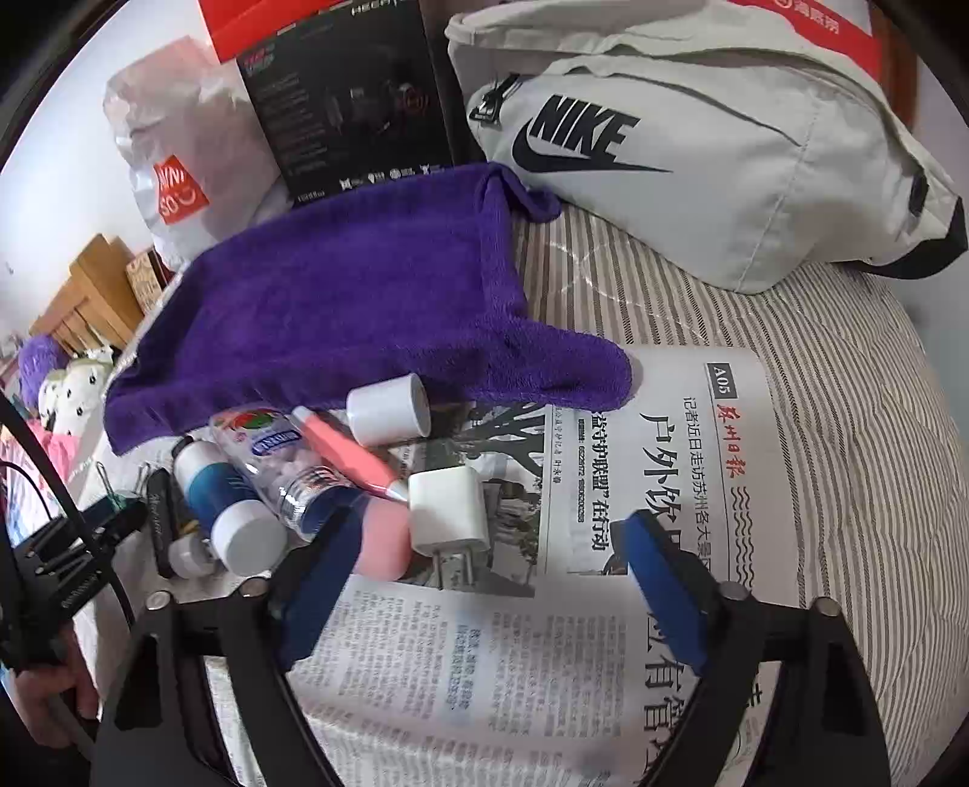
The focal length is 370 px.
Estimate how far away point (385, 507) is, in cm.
14.0
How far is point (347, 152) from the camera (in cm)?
30.5
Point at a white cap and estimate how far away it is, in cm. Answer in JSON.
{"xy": [388, 411], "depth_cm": 15.3}
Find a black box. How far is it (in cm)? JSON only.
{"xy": [375, 108], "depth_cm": 26.1}
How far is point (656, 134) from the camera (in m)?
0.16
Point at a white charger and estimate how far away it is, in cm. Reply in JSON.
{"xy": [449, 520], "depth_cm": 12.7}
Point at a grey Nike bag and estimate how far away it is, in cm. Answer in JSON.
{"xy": [745, 149], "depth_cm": 12.3}
